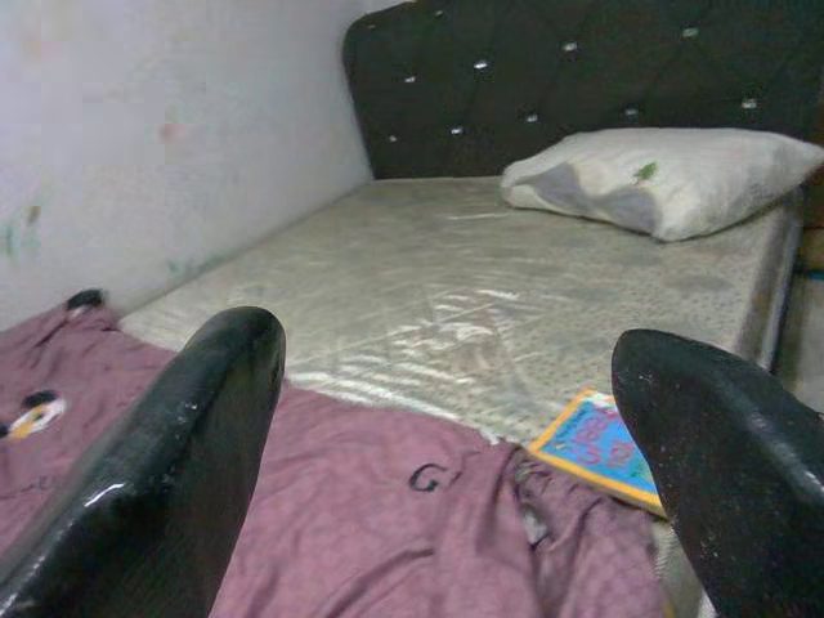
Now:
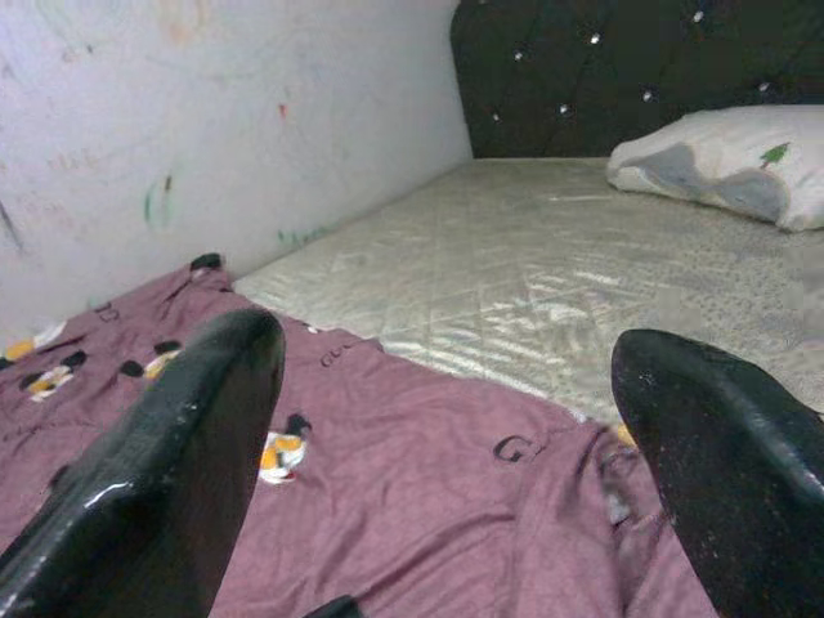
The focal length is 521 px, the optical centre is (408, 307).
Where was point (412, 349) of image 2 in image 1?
[319, 380]
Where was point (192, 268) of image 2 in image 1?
[69, 307]
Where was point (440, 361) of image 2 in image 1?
[348, 390]
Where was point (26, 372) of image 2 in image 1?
out of view
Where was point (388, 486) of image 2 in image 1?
[299, 534]
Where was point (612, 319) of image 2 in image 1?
[515, 335]
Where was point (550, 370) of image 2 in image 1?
[460, 390]
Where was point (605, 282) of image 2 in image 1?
[507, 298]
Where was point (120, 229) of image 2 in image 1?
out of view
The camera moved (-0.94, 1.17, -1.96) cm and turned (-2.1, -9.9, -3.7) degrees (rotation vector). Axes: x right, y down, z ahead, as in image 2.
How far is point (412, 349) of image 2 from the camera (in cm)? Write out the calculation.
Same point in image 1: (319, 380)
Lens distortion: small
Corrected for the turn = (319, 380) rotated by (2.1, 9.9, 3.7) degrees = (406, 357)
Parallax in y = 357 - 349 = 8 px, too small to triangulate
Depth ≈ 90.9 cm
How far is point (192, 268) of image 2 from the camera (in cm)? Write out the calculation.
Same point in image 1: (69, 307)
Lens distortion: small
Corrected for the turn = (69, 307) rotated by (2.1, 9.9, 3.7) degrees = (186, 271)
Parallax in x = 186 - 192 = -6 px, too small to triangulate
Depth ≈ 131.9 cm
